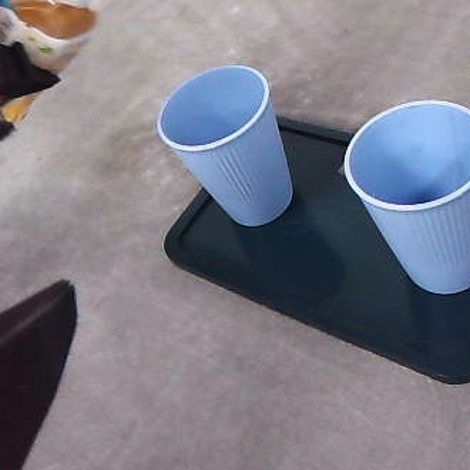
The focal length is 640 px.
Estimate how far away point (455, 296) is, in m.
0.41
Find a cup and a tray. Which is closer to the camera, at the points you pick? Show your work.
Cup: at (419, 160), depth ≈ 41.3 cm
Tray: at (321, 267), depth ≈ 45.6 cm
Compare the depths: 41.3 < 45.6
Closer: cup
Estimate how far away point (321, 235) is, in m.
0.47
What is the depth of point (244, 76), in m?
0.47
